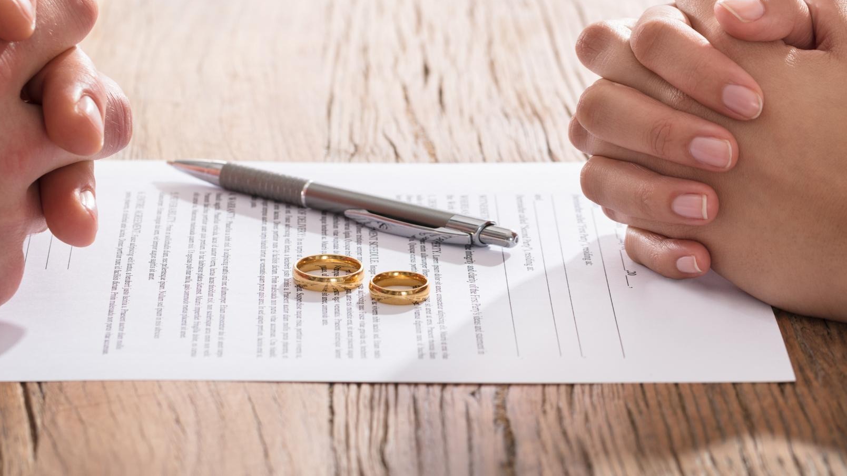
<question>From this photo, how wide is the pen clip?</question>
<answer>5 mm</answer>
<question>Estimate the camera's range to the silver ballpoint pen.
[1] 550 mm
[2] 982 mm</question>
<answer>[1]</answer>
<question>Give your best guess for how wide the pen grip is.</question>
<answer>9 mm</answer>
